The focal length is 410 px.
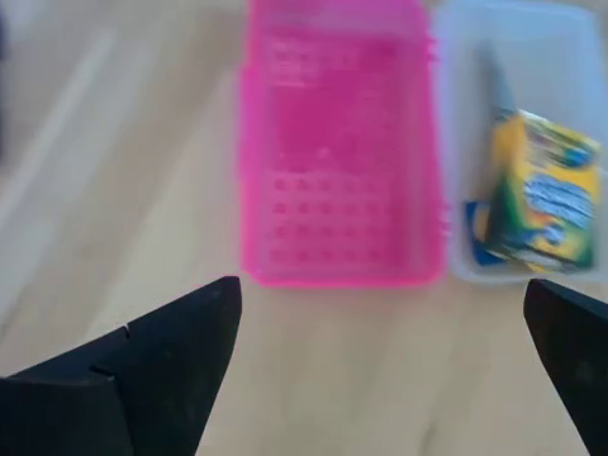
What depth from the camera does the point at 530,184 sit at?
10.30 inches

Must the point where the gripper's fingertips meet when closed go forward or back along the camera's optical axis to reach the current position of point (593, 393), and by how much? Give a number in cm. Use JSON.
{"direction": "back", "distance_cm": 3.1}

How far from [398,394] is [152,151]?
9.66 inches

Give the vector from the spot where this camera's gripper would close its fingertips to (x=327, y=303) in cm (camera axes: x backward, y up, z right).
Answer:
(-18.2, -3.3, -0.4)

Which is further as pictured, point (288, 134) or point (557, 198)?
point (288, 134)

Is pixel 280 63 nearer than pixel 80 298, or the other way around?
pixel 80 298

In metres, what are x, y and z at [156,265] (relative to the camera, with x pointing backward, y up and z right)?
(-0.291, -0.026, -0.100)

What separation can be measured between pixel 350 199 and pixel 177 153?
0.129 metres

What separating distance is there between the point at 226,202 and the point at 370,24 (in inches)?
7.16

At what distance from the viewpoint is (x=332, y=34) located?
327 mm

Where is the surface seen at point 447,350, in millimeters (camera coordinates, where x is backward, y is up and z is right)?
(-286, -88, 104)

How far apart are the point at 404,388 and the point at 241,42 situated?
11.28 inches

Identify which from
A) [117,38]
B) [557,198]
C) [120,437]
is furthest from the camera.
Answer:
[117,38]

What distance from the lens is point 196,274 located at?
0.953ft

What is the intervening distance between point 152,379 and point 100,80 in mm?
302

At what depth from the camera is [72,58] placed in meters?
0.318

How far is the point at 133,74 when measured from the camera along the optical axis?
31.7 centimetres

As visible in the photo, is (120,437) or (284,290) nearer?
(120,437)

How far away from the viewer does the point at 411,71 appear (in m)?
0.321

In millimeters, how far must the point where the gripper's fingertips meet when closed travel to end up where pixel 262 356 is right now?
192

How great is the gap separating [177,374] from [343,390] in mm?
220

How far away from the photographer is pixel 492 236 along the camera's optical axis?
268mm

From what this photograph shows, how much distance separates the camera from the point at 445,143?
0.304m

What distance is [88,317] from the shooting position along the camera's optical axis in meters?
0.282

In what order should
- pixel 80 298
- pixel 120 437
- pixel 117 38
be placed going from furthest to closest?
pixel 117 38 > pixel 80 298 > pixel 120 437

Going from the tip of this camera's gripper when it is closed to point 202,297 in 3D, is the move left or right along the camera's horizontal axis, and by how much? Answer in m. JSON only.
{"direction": "left", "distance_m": 0.044}

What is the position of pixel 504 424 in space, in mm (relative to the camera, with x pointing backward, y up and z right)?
(-277, -141, 143)
